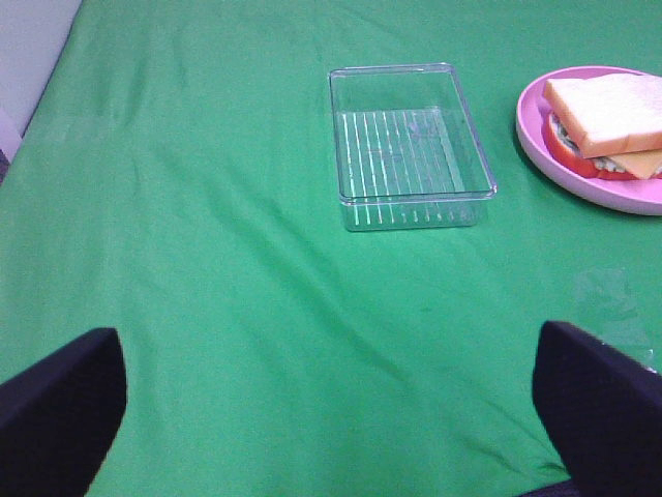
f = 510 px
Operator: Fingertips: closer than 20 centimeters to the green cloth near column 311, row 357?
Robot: no
